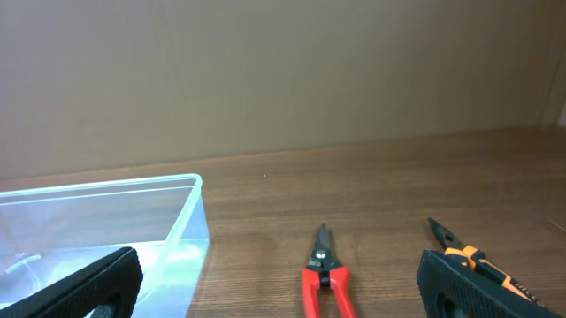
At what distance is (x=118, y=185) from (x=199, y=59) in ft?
1.019

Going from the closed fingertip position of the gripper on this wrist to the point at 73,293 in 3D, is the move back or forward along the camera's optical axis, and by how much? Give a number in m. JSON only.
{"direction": "back", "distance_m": 0.030}

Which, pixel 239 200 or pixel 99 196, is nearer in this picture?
pixel 99 196

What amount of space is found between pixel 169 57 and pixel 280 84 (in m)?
0.225

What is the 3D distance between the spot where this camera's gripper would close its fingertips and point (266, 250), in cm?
28.1

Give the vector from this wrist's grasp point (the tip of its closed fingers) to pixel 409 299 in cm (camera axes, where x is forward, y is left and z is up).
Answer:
(18.2, -12.6, -10.3)

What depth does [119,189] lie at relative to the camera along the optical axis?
354mm

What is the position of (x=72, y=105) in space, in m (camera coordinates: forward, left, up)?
(0.606, 0.444, 0.112)

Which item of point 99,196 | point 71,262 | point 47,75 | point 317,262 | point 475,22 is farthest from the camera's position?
point 47,75

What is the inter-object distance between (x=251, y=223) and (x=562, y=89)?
2.163 feet

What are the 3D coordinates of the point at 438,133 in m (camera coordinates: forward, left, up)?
(0.612, -0.339, 0.052)

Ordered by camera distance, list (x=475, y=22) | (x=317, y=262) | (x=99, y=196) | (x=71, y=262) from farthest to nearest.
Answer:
1. (x=475, y=22)
2. (x=71, y=262)
3. (x=99, y=196)
4. (x=317, y=262)

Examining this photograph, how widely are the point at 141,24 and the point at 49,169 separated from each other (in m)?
0.424

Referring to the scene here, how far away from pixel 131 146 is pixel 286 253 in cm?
47.2

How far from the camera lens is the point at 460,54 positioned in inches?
21.42

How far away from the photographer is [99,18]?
1.746ft

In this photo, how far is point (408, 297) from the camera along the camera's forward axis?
279 mm

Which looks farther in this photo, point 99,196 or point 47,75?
point 47,75

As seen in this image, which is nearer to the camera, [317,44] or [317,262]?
[317,262]

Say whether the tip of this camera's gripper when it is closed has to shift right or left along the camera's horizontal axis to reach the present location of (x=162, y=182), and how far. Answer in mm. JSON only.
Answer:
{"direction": "left", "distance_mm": 144}

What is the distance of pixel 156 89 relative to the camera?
589 mm

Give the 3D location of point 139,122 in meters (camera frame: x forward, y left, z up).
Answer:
(0.620, 0.306, 0.077)

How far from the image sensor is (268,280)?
1.051 ft

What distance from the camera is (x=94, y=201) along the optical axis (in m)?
0.359

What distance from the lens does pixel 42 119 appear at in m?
0.621

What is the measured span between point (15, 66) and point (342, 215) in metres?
0.697

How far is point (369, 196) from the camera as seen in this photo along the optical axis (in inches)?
17.29
